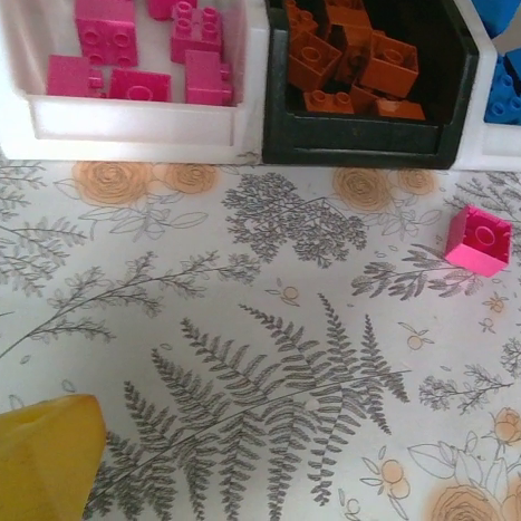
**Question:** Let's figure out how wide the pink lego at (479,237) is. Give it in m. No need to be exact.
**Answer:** About 0.04 metres across.

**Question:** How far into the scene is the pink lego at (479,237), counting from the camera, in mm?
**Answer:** Close to 262 millimetres.

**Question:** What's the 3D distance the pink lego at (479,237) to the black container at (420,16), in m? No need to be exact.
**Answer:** Straight line: 0.15 metres.

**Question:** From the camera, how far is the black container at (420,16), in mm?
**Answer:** Estimated at 281 millimetres.

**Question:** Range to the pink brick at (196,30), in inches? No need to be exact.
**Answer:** It's 11 inches away.

